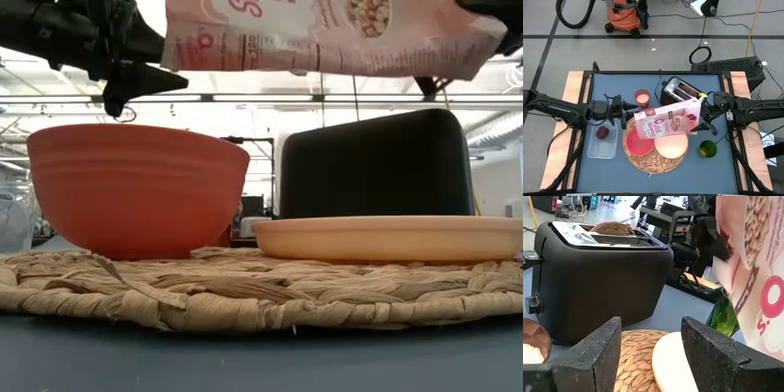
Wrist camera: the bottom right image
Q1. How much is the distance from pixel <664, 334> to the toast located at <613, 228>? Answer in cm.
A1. 24.1cm

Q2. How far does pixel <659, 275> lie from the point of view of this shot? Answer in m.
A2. 0.376m

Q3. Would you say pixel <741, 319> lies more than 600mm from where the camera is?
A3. nope

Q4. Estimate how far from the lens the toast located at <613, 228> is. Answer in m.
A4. 0.344m

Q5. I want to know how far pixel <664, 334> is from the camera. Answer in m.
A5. 0.420m

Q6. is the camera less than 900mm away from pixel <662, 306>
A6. yep

